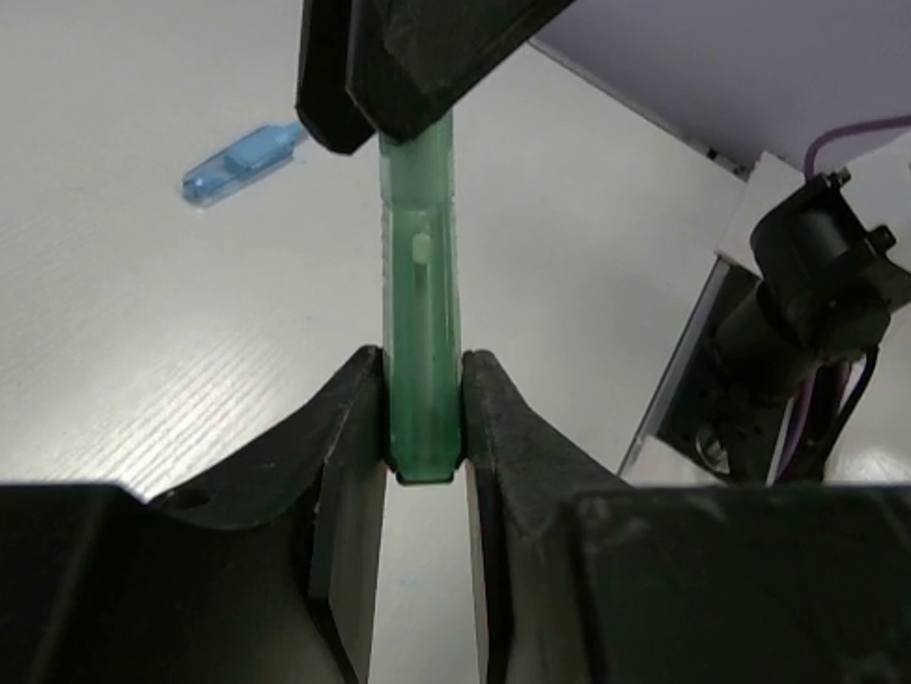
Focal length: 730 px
- approx. length of the pale green marker: 6 centimeters
- the pale green marker depth value: 12 centimeters
